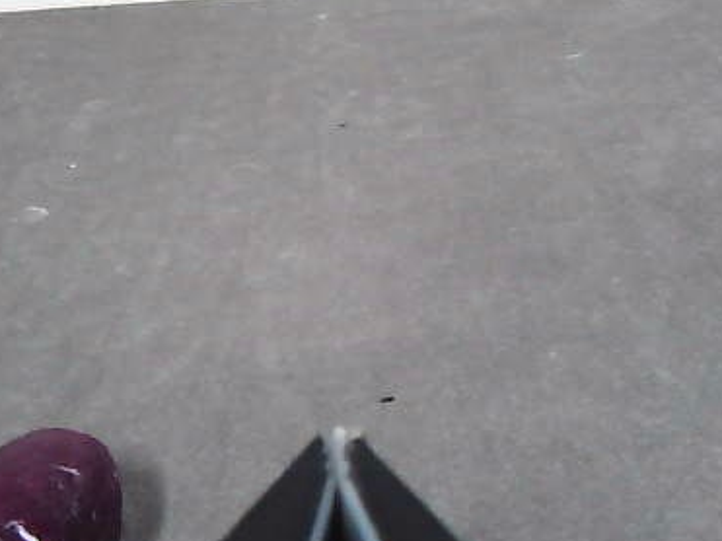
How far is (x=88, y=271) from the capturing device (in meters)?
0.390

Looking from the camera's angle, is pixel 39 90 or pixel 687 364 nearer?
pixel 687 364

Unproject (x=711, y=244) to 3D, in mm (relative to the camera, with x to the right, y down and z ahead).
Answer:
(155, -12, 392)

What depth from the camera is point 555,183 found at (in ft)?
1.459

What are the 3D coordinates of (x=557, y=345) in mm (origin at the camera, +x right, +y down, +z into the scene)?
(75, 29, 337)

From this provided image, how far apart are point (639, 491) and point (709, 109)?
12.08 inches

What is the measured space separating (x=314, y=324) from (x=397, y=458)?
3.20 inches

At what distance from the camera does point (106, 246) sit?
409 mm

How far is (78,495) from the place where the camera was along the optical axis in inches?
9.10

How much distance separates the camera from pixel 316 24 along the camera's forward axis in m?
0.672

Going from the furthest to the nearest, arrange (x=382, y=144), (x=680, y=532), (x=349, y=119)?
(x=349, y=119)
(x=382, y=144)
(x=680, y=532)

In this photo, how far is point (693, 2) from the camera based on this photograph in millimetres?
677

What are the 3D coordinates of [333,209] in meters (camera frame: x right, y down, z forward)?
(-0.013, -0.030, 0.431)

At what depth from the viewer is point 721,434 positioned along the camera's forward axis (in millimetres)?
295

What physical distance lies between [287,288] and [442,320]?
0.228ft

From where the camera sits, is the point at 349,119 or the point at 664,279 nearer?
the point at 664,279

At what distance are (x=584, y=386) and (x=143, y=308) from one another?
18.0 cm

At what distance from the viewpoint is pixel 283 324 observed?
35.3cm

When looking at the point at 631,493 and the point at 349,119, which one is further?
the point at 349,119

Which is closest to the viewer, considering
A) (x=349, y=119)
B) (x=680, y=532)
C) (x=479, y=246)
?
(x=680, y=532)

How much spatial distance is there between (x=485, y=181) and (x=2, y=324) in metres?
0.239

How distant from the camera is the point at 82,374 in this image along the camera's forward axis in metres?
0.330
